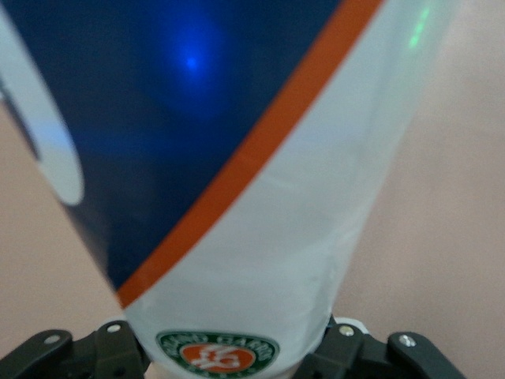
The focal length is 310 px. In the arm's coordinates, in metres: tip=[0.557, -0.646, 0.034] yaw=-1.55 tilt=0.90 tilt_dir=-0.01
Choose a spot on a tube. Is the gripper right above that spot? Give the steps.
Tube: pixel (260, 238)
Where the gripper would land: (235, 308)
Error right in the picture ≈ 0.010 m
Error up in the picture ≈ -0.015 m (measured parallel to the ground, though from here the point appears above the landing spot)
Picture right, in the arm's axes = (cos(yaw), sin(yaw)) = (cos(-1.55), sin(-1.55)) = (0.021, -1.000)
Picture up, in the arm's axes = (-sin(yaw), cos(yaw)) = (1.000, 0.021)
Move = error right * picture right + error up * picture up = 0.010 * (0.021, -1.000) + (-0.015) * (1.000, 0.021) = (-0.015, -0.010) m
New position = tip + move = (0.557, -0.646) + (-0.015, -0.010) = (0.542, -0.656) m
Length of the move = sqrt((-0.015)^2 + (-0.010)^2) = 0.018 m
Lined up (within 0.02 m)? 0.018 < 0.02, so yes
